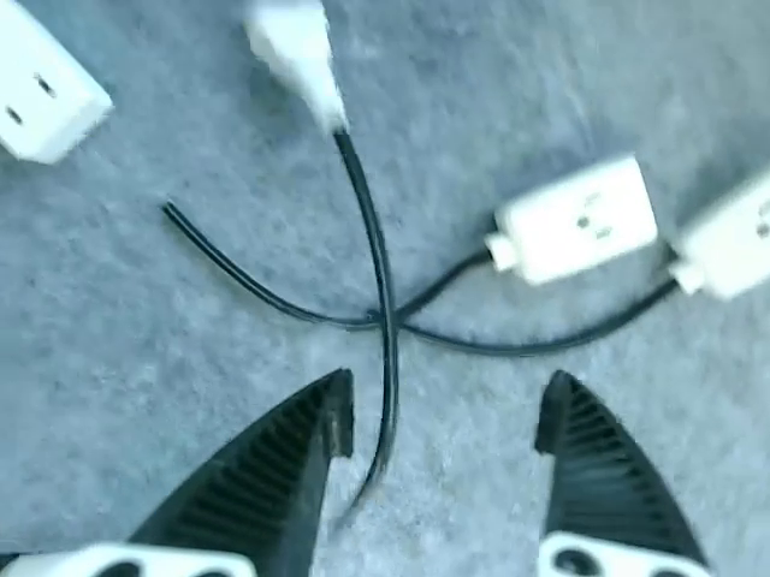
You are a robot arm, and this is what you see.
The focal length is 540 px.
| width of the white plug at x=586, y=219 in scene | 3.2 centimeters. |
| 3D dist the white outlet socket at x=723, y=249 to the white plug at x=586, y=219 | 5.6 centimeters. |
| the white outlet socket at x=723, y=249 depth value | 20.0 centimeters. |
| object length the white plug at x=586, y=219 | 5.9 centimeters. |
